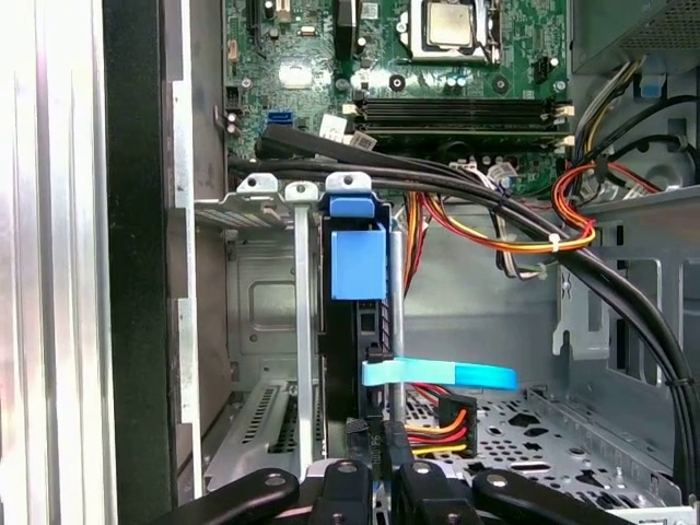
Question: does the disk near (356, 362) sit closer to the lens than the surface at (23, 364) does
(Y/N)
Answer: Y

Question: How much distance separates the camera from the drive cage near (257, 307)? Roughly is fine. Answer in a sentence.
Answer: Relative to the camera, the drive cage near (257, 307) sits at a depth of 31 cm.

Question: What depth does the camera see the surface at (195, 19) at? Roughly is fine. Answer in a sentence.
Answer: In camera coordinates, the surface at (195, 19) has a depth of 23 cm.

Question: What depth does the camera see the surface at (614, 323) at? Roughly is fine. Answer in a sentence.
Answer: The surface at (614, 323) sits 32 cm from the camera.

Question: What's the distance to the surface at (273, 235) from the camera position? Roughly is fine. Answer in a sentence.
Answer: The depth of the surface at (273, 235) is 31 cm.

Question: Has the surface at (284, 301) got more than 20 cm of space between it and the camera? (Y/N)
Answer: Y

